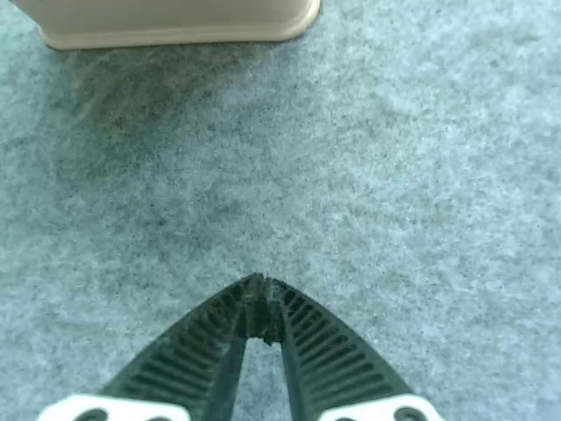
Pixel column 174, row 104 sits 180 mm from the camera.
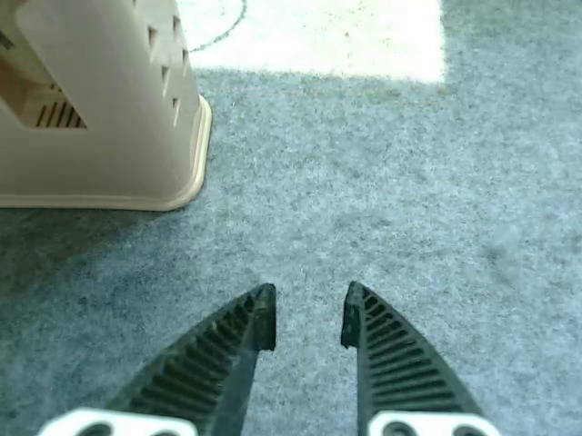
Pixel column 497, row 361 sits 167 mm from the camera.
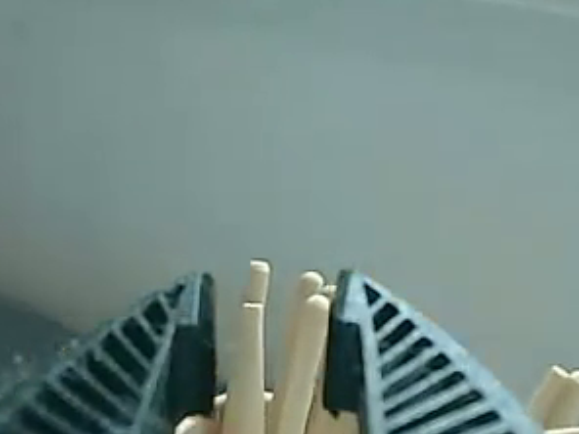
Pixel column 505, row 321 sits 432 mm from the camera.
